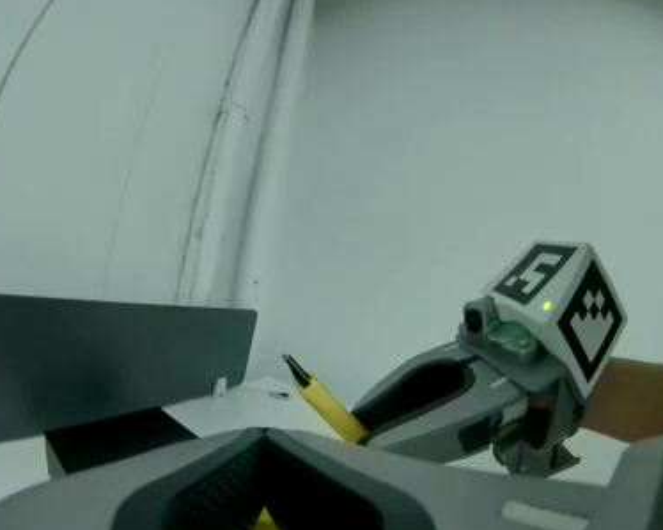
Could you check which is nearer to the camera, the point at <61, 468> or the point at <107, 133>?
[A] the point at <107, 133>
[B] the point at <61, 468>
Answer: [B] the point at <61, 468>
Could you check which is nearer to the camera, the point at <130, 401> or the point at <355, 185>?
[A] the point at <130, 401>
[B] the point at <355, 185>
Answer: [A] the point at <130, 401>
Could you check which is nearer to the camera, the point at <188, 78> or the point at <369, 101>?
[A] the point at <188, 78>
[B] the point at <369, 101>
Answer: [A] the point at <188, 78>
